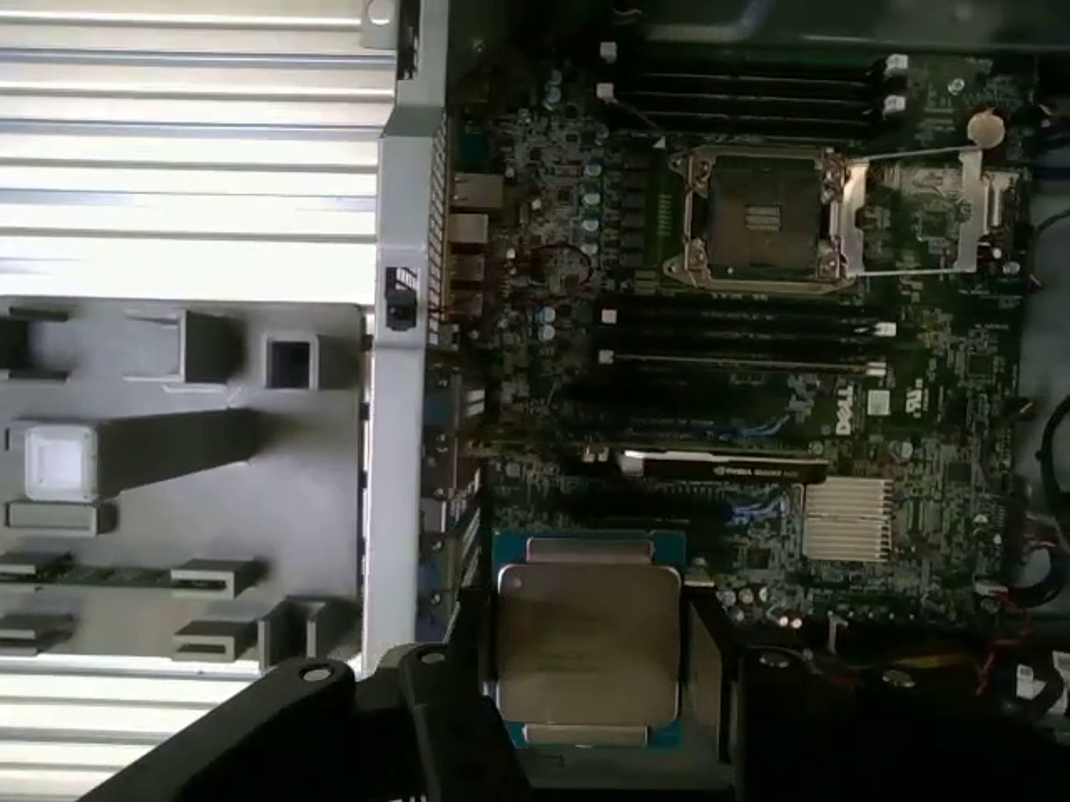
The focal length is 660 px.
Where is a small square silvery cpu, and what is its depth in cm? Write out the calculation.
Pixel: (61, 451)
Opposite edges: (61, 425), (61, 502)
Size in the image = 502 - 425 = 77 px
True size: about 2.8 cm
Depth = focal length * true size / size in the image = 660 * 2.8 / 77 = 24.0 cm
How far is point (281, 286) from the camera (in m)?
0.379
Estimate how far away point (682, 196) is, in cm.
35.1
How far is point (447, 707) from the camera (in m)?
0.097
